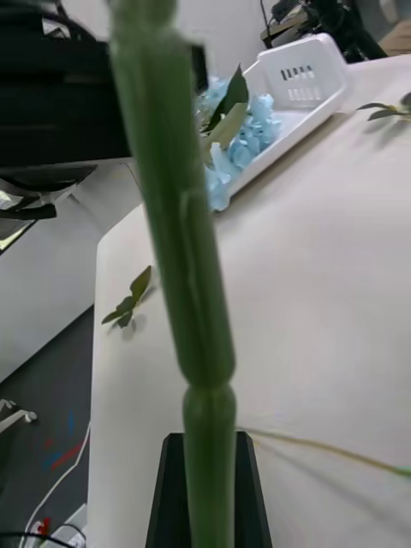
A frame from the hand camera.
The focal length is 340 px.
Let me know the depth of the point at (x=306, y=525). 20.9 cm.
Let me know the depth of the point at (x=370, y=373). 24.8 cm.
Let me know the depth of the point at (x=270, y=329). 33.9 cm.
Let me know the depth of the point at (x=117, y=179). 237.5 cm.
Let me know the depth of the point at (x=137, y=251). 71.7 cm.
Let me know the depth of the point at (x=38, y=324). 268.6 cm.
